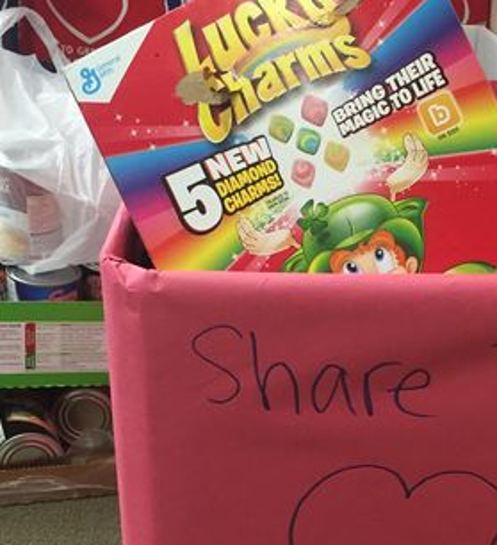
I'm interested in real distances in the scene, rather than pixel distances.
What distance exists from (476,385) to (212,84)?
0.98 feet

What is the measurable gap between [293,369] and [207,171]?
169mm

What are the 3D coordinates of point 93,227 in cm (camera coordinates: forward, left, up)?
(122, 17, 5)

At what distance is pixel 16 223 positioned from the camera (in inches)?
49.5

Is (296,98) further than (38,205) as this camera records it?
No

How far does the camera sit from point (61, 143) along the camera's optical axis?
1.19 metres

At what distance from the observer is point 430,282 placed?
0.71 meters

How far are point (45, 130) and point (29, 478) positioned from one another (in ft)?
1.34

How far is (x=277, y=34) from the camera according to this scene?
83 cm

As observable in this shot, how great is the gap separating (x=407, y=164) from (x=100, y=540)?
64 centimetres

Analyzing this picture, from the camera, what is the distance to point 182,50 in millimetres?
819

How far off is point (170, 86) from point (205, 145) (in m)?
0.05

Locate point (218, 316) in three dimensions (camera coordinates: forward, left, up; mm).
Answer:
(721, 20, -30)

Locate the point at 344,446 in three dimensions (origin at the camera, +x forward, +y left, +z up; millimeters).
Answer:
(769, -70, -126)

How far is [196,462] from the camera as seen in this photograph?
0.77 metres

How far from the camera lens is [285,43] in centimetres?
82

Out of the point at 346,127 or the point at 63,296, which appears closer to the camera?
the point at 346,127

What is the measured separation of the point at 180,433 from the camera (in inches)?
30.1

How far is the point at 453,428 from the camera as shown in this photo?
759mm

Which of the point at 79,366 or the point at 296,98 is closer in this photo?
the point at 296,98

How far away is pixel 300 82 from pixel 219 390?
25 centimetres
